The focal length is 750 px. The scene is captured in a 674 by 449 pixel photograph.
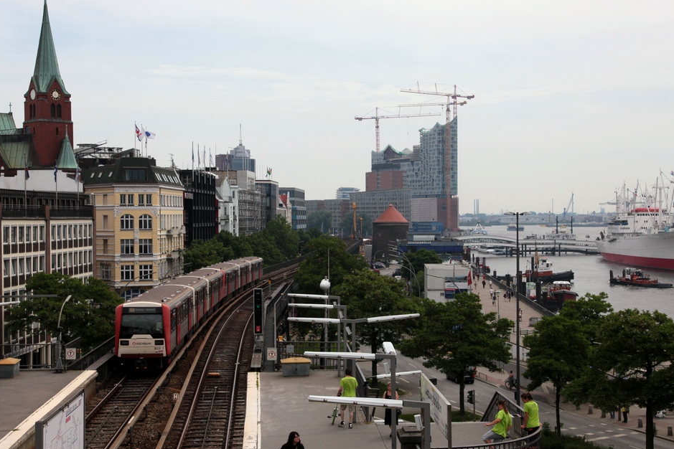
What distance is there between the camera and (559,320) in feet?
117

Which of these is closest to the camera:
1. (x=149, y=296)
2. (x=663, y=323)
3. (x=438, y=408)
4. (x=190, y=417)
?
(x=438, y=408)

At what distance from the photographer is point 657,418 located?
139 ft

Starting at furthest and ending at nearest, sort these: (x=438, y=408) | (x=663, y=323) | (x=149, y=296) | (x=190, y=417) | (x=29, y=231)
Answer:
(x=29, y=231)
(x=149, y=296)
(x=663, y=323)
(x=190, y=417)
(x=438, y=408)

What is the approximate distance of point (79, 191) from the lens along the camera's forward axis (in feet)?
249

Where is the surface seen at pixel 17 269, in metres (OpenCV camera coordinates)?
(-23.58, 3.32, 54.85)

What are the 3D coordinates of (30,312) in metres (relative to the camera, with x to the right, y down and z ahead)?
(-17.68, 5.08, 42.86)

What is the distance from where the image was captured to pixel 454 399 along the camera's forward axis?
1757 inches

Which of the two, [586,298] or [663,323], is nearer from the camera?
[663,323]

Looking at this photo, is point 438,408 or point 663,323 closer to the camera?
point 438,408

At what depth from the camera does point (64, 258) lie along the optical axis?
6544 cm

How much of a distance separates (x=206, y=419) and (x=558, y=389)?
1770cm

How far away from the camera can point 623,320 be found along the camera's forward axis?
27749 millimetres

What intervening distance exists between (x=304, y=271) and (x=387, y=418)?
47.9 m

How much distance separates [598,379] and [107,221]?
59.3m

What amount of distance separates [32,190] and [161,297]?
39.9 meters

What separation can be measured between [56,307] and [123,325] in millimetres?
13296

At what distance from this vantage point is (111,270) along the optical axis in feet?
248

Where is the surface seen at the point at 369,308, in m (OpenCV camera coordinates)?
(1.91, 5.01, 44.53)

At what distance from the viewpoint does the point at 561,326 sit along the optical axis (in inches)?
1364

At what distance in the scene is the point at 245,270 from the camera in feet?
232

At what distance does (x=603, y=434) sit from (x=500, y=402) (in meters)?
25.6
